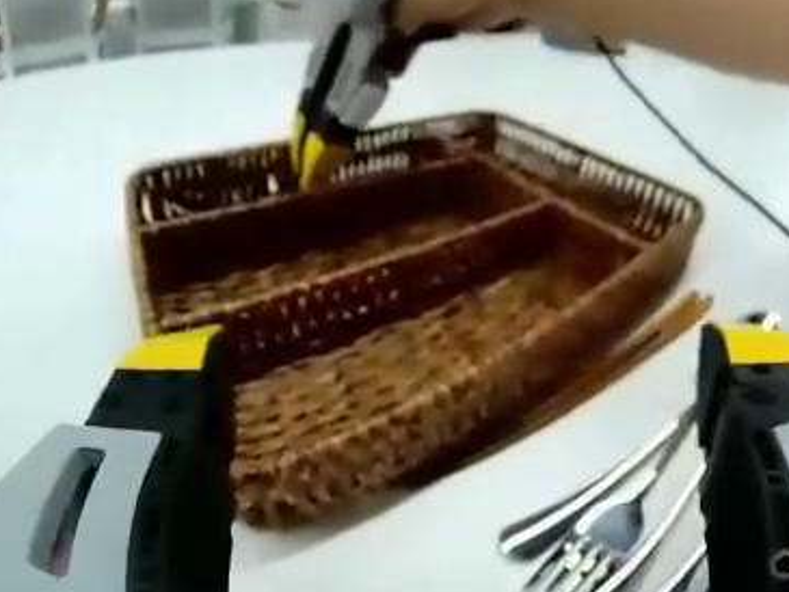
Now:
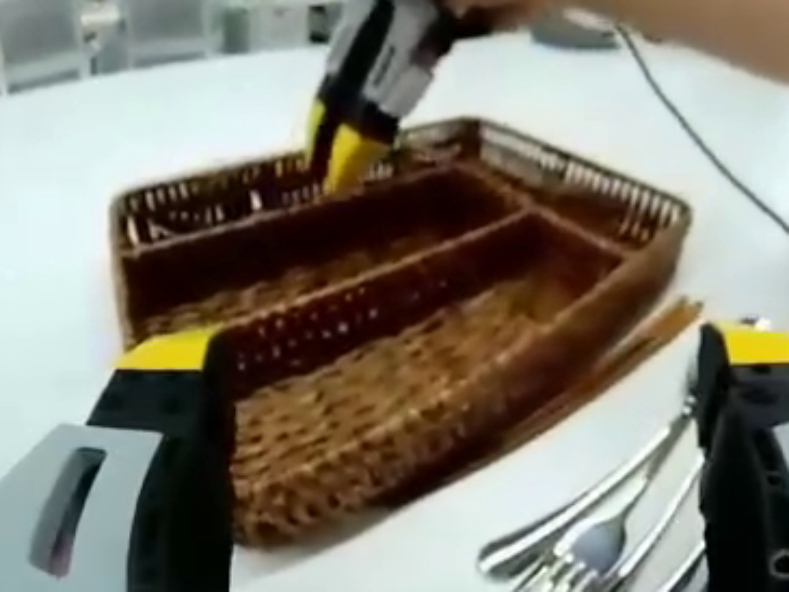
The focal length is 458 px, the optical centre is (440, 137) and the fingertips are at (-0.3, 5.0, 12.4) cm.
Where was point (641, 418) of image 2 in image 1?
[652, 409]
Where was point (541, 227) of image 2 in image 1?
[557, 218]
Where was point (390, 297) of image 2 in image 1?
[410, 279]
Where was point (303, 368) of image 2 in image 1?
[323, 348]
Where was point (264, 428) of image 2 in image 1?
[282, 408]
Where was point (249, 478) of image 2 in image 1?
[266, 457]
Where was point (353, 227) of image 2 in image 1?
[371, 212]
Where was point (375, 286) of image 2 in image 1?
[396, 267]
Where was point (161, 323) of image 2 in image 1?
[176, 300]
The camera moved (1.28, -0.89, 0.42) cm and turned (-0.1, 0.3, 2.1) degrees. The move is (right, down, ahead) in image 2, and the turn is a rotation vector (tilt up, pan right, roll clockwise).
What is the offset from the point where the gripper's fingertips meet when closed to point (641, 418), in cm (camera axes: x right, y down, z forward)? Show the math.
In image 1: (652, 409)
Lens distortion: too large to triangulate
Estimated depth ≈ 18.4 cm
Right of the camera ≈ 10.2 cm
Down from the camera ≈ 14.3 cm
From the fingertips = (right, down, depth) - fingertips = (10.2, 14.3, 18.4) - (-0.3, 5.0, 12.4) = (10.5, 9.3, 6.0) cm
If I closed now, would that point be between the fingertips? no
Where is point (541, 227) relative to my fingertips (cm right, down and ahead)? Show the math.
In image 1: (557, 218)
Lens distortion: too large to triangulate
Estimated depth ≈ 29.1 cm
Right of the camera ≈ 6.6 cm
Down from the camera ≈ 5.9 cm
From the fingertips = (right, down, depth) - fingertips = (6.6, 5.9, 29.1) - (-0.3, 5.0, 12.4) = (6.9, 0.9, 16.7) cm
If I closed now, would that point be between the fingertips? no
